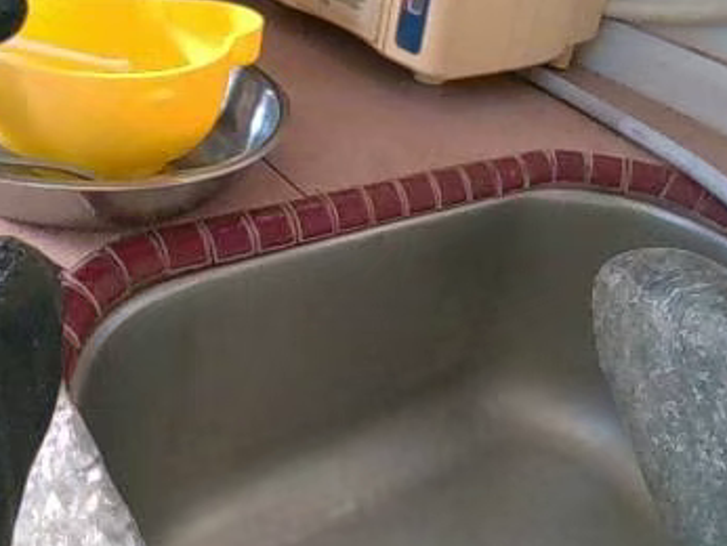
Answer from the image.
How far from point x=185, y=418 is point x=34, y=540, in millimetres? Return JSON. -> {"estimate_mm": 186}
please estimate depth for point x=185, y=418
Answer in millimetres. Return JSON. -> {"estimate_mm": 349}
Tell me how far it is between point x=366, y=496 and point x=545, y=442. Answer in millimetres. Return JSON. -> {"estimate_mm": 106}
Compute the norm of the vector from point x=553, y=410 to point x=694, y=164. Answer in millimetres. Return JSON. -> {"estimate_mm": 148}
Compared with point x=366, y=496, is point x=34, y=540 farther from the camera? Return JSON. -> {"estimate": false}
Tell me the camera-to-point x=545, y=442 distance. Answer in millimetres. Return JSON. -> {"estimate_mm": 466}
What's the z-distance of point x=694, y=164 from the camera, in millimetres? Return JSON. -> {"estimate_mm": 422}
